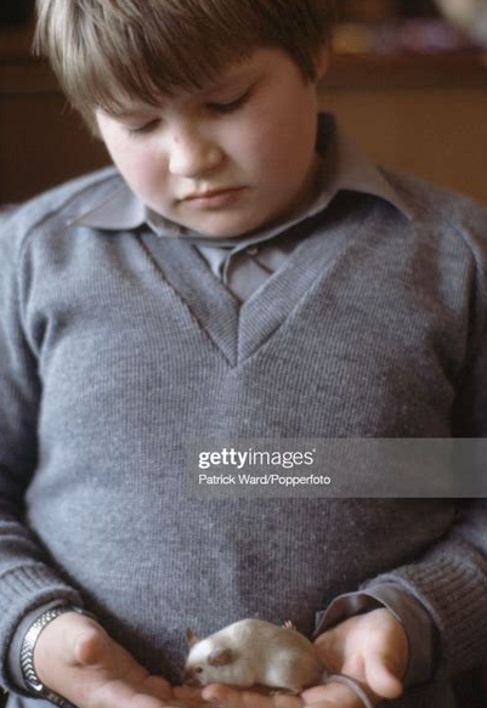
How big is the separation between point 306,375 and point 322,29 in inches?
9.7

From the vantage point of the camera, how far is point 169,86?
53cm

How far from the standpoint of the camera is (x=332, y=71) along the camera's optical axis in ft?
3.95

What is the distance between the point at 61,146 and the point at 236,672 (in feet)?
2.73

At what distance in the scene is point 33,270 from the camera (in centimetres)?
63

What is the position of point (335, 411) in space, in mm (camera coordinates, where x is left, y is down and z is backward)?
(-61, 38, -571)

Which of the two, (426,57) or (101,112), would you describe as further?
(426,57)

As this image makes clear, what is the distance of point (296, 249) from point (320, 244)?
0.06 feet

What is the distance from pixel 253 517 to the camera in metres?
0.56

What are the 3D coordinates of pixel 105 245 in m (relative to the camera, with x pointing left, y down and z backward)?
(0.10, -0.08, -0.63)

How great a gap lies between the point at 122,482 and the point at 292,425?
12 centimetres

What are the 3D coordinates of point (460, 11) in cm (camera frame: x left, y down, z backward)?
(-32, -50, -124)

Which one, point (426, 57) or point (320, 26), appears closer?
point (320, 26)

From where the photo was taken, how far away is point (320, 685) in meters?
0.53

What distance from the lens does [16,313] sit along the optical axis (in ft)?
2.06

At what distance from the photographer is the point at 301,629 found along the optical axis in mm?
561

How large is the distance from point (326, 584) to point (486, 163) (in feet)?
2.92

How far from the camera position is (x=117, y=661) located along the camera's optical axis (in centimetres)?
54

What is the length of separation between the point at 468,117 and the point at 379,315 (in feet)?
2.58

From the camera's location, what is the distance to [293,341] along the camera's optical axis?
22.9 inches
